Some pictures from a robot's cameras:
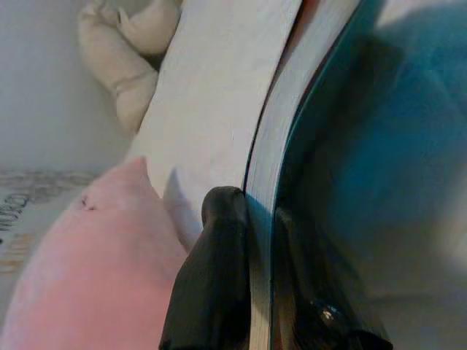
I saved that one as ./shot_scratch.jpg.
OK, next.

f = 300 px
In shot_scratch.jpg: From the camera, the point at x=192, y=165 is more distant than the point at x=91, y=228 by 125 mm.
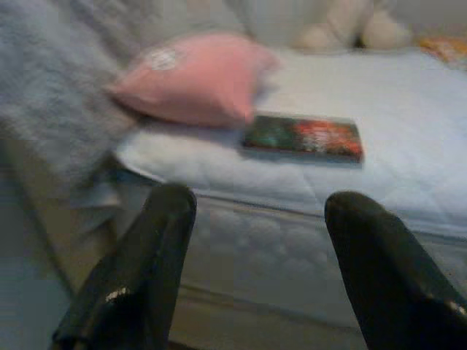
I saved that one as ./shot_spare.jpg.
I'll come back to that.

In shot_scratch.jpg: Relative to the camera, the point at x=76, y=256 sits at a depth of 259 mm.
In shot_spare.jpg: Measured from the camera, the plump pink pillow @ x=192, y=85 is 522 mm away.
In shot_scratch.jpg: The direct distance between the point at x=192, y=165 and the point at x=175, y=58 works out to 521 mm.
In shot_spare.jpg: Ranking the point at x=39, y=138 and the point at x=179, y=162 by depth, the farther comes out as the point at x=179, y=162.
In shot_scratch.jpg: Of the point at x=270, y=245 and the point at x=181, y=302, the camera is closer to the point at x=181, y=302.
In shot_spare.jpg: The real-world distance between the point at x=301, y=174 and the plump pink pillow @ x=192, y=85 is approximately 243 mm.
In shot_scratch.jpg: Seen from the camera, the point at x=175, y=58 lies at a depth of 824 mm.
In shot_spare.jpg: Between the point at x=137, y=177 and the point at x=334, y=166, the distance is 354 mm.
